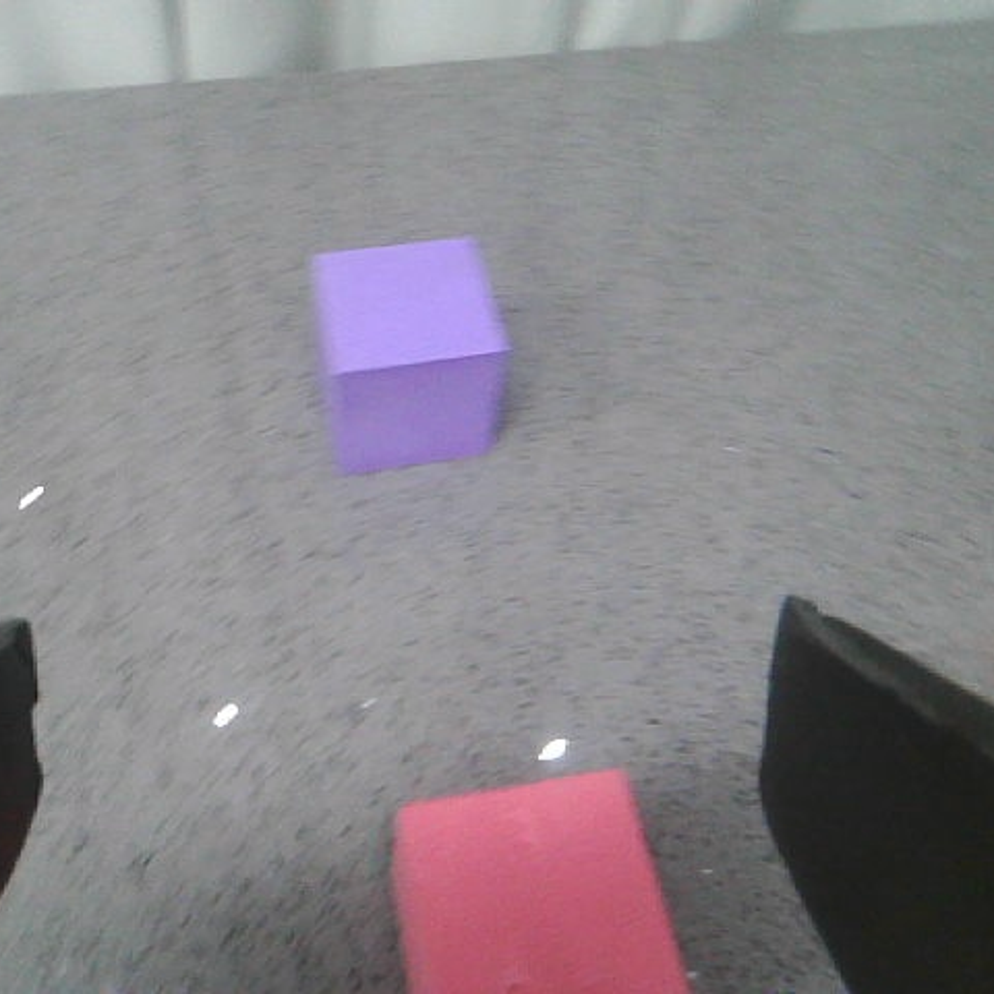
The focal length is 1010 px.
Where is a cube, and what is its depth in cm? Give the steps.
Position in the image: (413, 342)
Endpoints: (402, 244), (427, 460)
Apparent size = √((427 − 402)² + (460 − 244)²) = 217 px
Actual size ≈ 8.3 cm
Depth = focal length × actual size / apparent size = 1010 × 8.3 / 217 = 38.6 cm
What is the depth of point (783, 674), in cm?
9.7
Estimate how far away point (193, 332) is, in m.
0.442
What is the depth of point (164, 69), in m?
0.550
